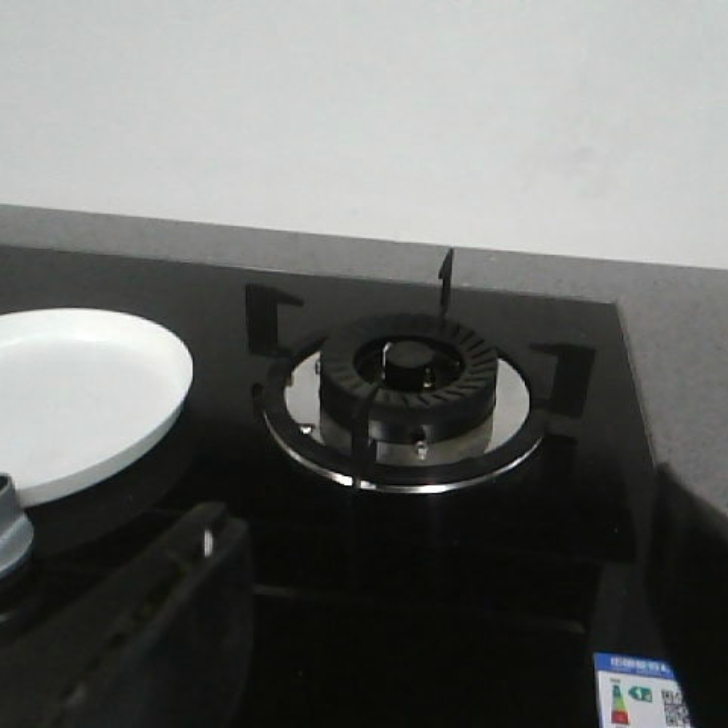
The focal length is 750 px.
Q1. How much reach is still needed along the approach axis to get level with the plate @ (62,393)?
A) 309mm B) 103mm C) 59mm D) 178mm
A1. A

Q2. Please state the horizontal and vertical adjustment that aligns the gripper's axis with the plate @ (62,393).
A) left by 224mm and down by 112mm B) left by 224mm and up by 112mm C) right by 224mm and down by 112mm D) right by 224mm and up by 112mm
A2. A

